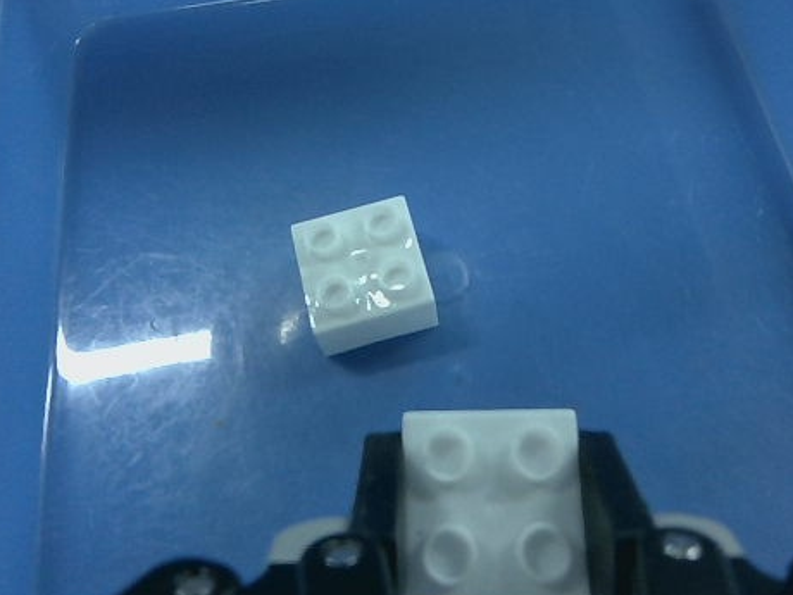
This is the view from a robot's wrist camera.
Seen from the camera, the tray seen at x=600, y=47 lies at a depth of 26.4 cm.
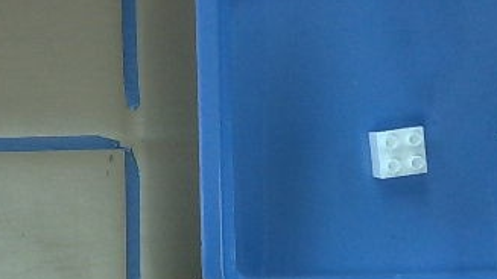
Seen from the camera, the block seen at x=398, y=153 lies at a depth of 47.9 cm.
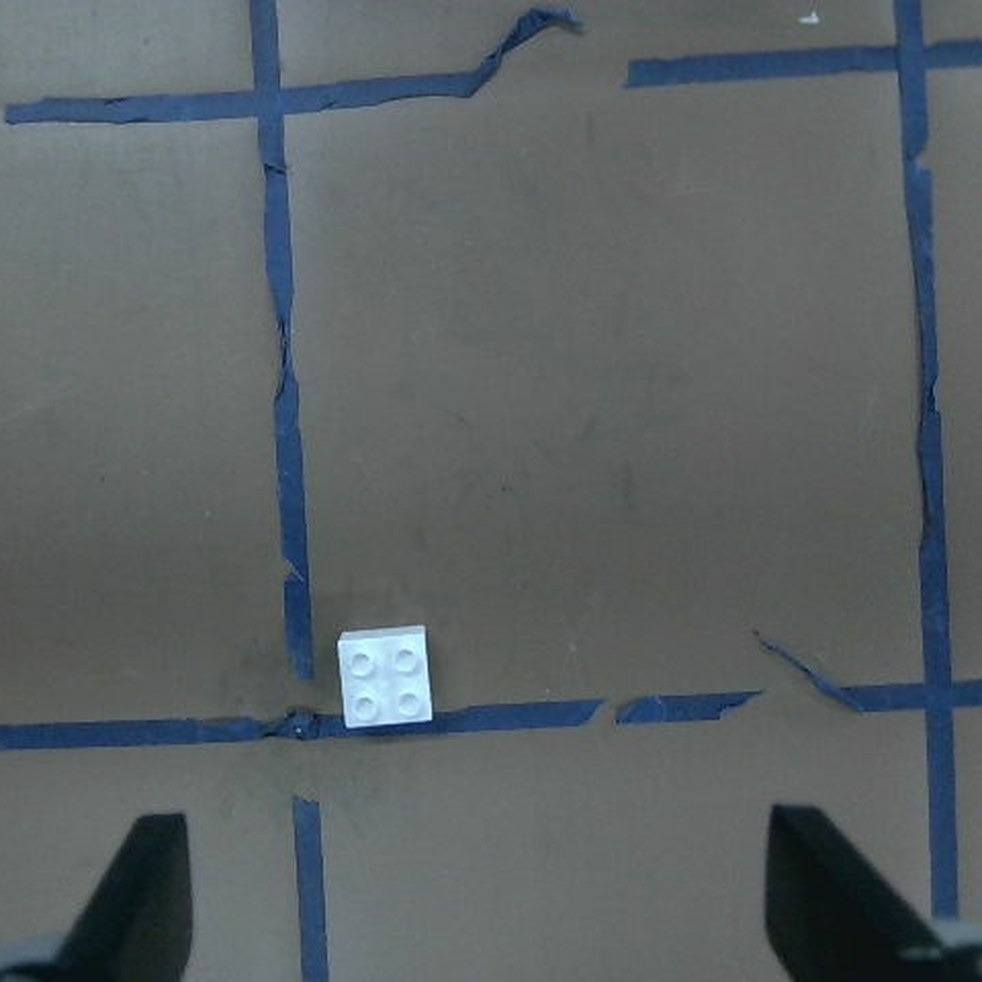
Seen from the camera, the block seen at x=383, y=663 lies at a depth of 34.3 cm.
